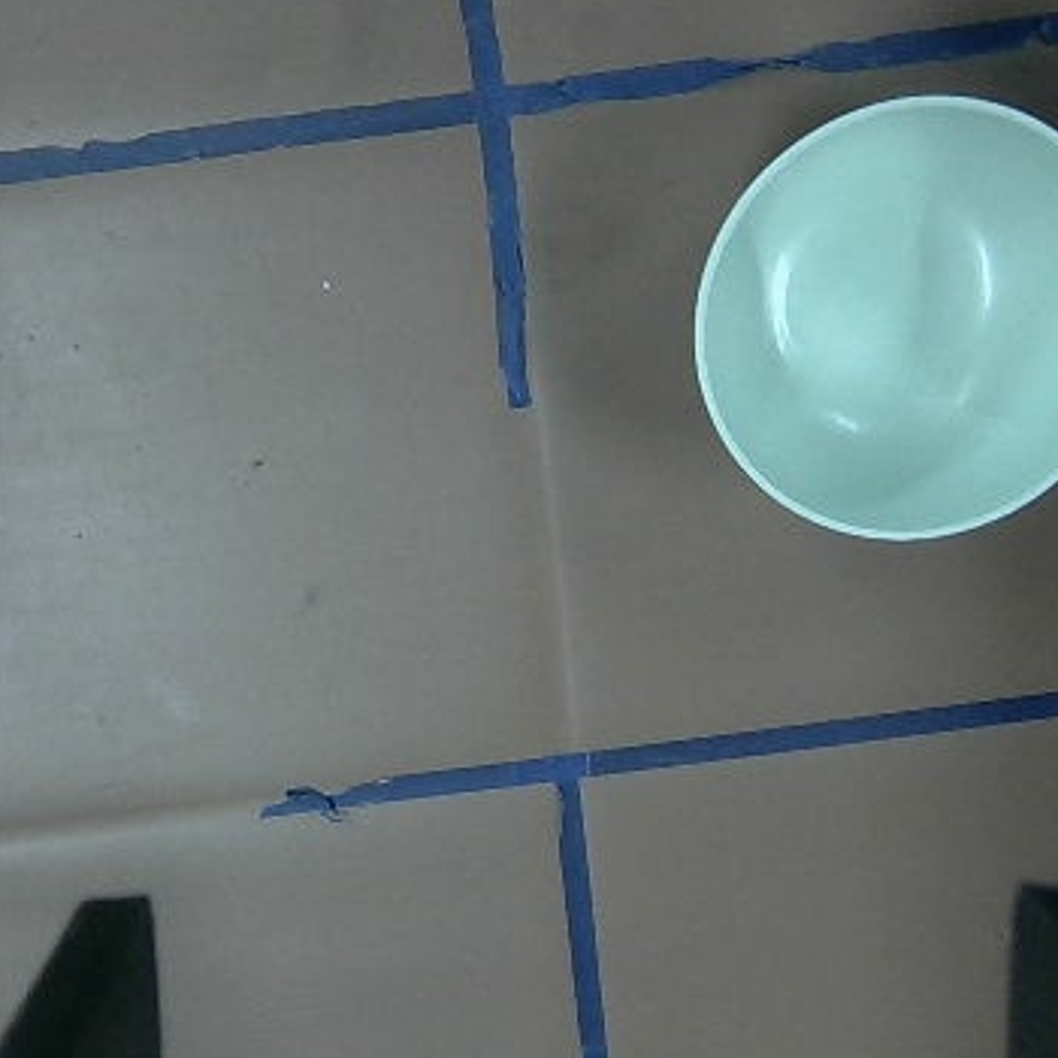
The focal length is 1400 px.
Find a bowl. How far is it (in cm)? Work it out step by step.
Location: (920, 312)
Edge pixels: (918, 98), (918, 536)
Size in the image = 536 − 98 = 438 px
True size ≈ 13.6 cm
Distance from the camera = focal length × true size ÷ size in the image = 1400 × 13.6 ÷ 438 = 43.5 cm
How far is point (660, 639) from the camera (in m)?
0.498
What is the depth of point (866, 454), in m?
0.466
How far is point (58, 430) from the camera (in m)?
0.471
